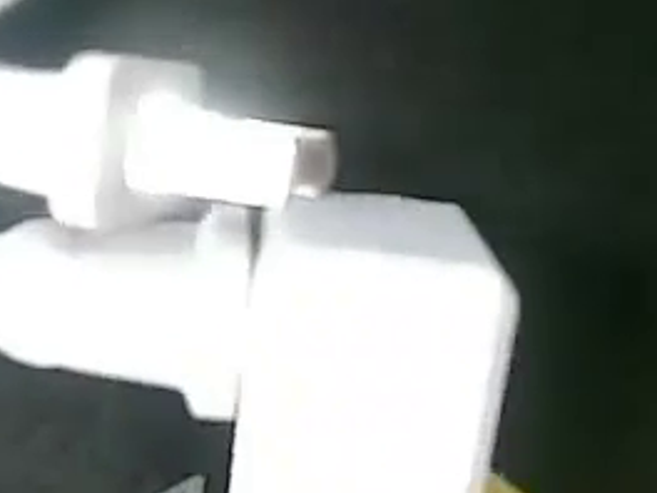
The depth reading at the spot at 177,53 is 0.115 metres.
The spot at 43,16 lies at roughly 0.114 metres from the camera.
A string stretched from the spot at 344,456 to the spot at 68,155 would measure 0.035 metres.
